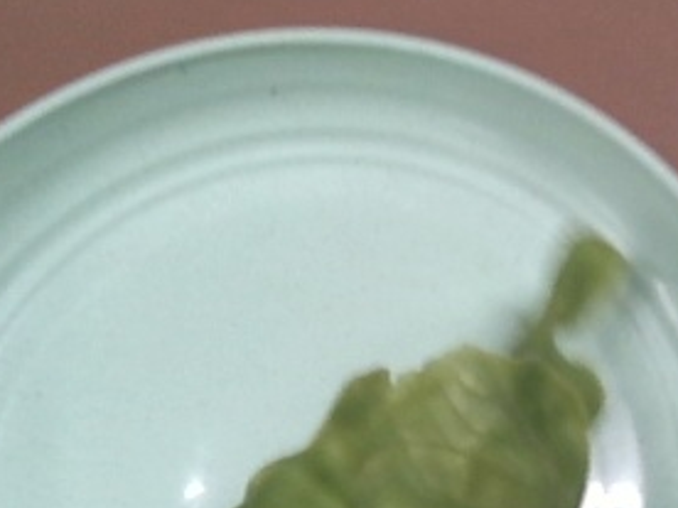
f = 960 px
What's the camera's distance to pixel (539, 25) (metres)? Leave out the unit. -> 0.244
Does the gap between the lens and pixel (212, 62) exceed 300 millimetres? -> no
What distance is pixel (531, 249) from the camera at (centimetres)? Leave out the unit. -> 21.1
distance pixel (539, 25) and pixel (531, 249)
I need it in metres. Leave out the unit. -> 0.067
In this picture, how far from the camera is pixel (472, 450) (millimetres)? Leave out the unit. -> 145
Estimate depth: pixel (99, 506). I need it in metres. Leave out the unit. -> 0.196
